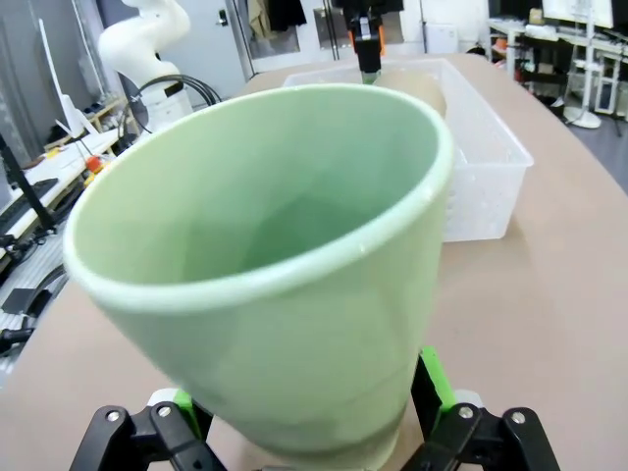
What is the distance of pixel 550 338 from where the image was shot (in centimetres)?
18.6

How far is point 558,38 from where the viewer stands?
1.868 m

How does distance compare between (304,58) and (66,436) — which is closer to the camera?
(66,436)

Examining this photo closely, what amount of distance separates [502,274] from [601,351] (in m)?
0.094

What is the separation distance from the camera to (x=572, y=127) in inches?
82.93

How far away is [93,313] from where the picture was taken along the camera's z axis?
277 millimetres

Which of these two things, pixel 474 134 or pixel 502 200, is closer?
pixel 502 200

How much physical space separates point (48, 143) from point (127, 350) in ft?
10.001

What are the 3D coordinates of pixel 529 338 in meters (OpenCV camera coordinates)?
(0.134, 0.055, 0.191)

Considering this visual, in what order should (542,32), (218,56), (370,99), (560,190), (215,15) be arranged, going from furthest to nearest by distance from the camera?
(218,56) → (215,15) → (542,32) → (560,190) → (370,99)

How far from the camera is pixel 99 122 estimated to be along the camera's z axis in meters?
2.712

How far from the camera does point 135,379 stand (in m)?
0.219

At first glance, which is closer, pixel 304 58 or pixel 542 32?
pixel 542 32

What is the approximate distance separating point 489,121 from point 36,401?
449mm

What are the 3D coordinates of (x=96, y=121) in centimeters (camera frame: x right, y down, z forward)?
(-190.4, -111.9, 257.2)

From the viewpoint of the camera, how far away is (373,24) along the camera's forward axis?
1.131 feet

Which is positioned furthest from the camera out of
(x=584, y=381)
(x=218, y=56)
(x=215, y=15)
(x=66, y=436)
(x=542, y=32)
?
(x=218, y=56)

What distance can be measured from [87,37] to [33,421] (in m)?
3.730

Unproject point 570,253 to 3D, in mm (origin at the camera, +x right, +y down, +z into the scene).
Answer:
(202, 3, 232)

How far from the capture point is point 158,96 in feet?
2.347

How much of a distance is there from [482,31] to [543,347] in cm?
420.1

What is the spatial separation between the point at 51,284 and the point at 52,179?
0.489 m

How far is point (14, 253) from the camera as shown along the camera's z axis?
64.4cm
